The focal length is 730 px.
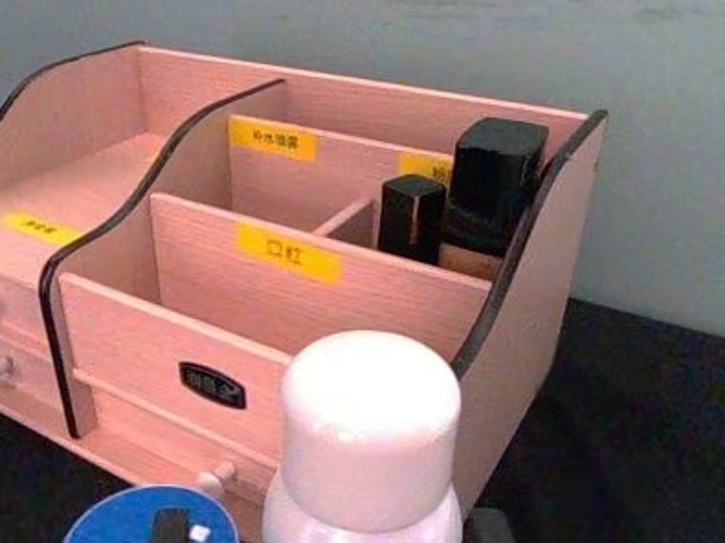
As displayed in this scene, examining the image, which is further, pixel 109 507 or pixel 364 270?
pixel 364 270

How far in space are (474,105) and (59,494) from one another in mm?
256

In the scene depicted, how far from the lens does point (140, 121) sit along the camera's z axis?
1.478 ft

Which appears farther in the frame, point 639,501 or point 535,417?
point 535,417

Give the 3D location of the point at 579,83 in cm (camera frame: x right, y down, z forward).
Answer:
(12.0, -10.5, 42.2)

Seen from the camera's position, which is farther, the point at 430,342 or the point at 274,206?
the point at 274,206

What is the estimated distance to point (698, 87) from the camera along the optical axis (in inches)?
15.64

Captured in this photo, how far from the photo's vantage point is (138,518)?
219mm

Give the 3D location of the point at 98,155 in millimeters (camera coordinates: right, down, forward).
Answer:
(-157, -69, 419)

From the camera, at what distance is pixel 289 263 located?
0.958ft

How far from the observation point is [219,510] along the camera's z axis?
0.729ft

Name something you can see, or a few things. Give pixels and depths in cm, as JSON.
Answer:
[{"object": "facial cleanser", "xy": [364, 507], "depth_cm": 13.4}]

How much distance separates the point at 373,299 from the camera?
27.8cm

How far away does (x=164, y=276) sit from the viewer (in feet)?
1.097

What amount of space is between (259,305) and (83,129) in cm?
18.3

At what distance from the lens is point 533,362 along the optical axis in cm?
33.6

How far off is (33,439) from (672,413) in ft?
1.008

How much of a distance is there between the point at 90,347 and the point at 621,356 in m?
0.277
